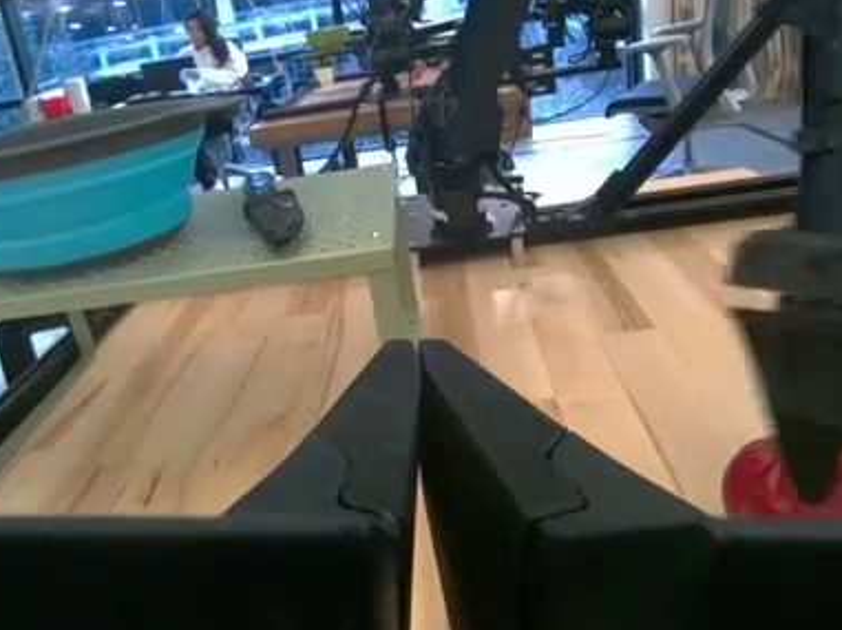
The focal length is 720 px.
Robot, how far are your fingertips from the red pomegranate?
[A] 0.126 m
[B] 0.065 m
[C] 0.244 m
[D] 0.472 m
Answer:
C
